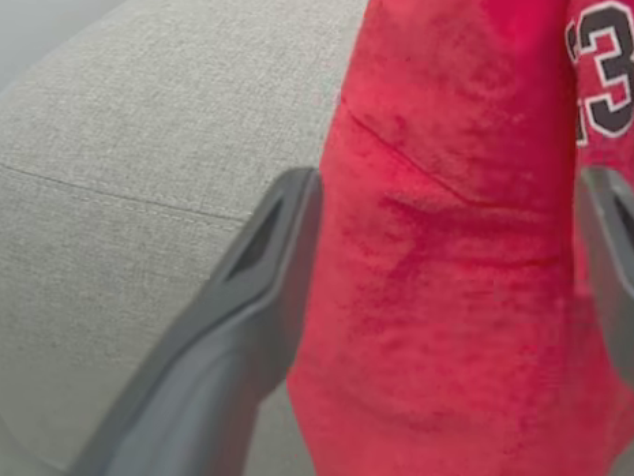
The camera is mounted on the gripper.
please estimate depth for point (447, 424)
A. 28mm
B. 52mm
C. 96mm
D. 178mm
D
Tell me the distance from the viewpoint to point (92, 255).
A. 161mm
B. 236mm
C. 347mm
C
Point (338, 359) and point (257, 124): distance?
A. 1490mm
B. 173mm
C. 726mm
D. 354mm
B
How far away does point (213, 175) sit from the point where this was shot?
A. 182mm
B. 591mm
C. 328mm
C
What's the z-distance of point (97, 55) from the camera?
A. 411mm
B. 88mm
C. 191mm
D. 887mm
A
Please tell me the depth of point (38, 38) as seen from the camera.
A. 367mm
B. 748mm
B
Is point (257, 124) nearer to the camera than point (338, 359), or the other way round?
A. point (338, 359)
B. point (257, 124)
A
